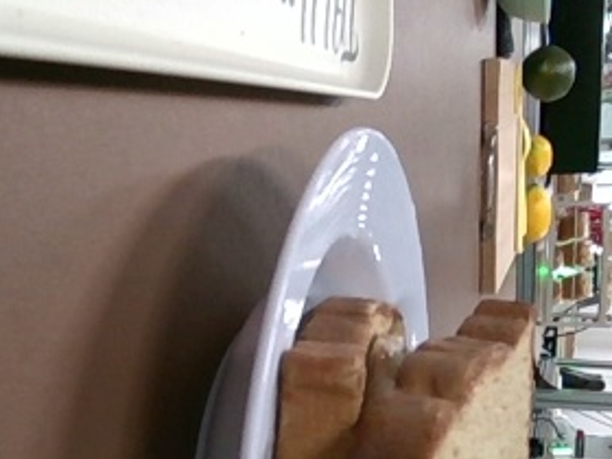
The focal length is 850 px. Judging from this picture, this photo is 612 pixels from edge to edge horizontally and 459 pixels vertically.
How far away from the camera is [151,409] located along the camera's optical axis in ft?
0.627

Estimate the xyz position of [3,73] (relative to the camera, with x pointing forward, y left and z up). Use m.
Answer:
(0.144, 0.051, 0.026)

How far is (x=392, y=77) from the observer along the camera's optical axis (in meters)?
0.441

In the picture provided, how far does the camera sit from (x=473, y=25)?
0.758 meters

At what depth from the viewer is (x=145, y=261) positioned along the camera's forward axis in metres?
0.189

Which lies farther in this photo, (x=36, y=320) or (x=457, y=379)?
(x=457, y=379)

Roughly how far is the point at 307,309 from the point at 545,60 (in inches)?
35.43

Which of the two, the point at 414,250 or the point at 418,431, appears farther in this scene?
the point at 414,250

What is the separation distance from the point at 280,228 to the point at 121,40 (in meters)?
0.109

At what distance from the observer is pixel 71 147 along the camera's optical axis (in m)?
0.163

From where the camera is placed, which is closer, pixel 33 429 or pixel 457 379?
pixel 33 429

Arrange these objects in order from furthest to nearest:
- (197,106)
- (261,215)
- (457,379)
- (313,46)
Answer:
(313,46), (261,215), (197,106), (457,379)

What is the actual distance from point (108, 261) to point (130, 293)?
0.011 metres

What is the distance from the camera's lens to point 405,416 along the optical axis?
177mm

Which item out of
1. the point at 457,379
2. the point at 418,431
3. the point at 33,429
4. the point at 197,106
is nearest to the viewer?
the point at 33,429

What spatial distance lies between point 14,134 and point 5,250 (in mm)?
20

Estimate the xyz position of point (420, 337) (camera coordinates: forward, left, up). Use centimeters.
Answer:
(33.6, -4.5, -4.3)

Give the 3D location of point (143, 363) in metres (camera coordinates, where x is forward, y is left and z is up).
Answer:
(0.187, 0.037, -0.030)

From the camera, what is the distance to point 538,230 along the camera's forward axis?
3.930 ft

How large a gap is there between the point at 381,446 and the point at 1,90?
10.0 cm

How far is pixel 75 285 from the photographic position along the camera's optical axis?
163 mm

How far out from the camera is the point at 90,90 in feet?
0.559

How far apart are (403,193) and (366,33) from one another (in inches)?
4.20
